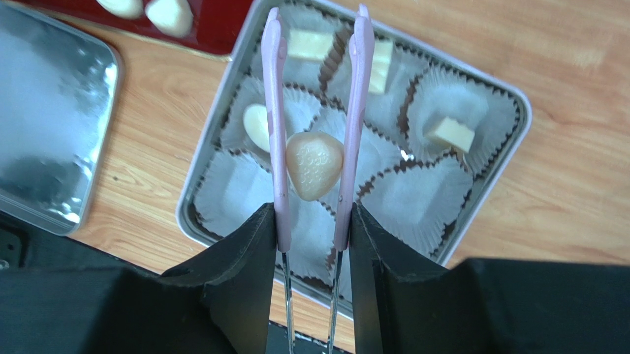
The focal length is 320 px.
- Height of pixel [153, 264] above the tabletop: 0.0 cm.
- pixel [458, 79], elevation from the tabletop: 3.3 cm.
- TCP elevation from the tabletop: 11.6 cm.
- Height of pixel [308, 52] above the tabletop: 2.3 cm.
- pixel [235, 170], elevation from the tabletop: 1.5 cm.
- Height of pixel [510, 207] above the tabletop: 0.0 cm.
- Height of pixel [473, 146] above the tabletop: 3.1 cm.
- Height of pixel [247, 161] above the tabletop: 2.2 cm.
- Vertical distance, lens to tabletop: 25.8 cm.
